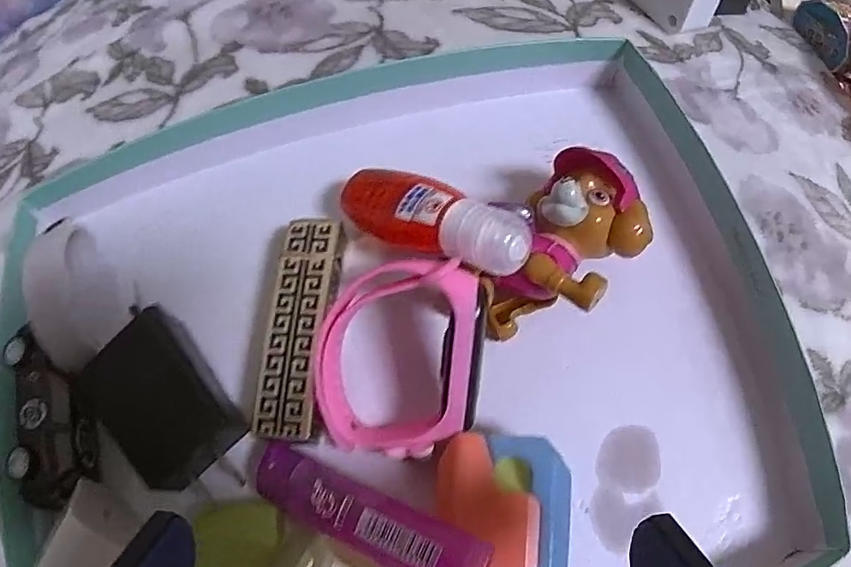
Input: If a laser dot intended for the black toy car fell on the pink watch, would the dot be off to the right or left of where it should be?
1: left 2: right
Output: 2
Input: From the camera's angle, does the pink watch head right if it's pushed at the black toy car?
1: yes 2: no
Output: 2
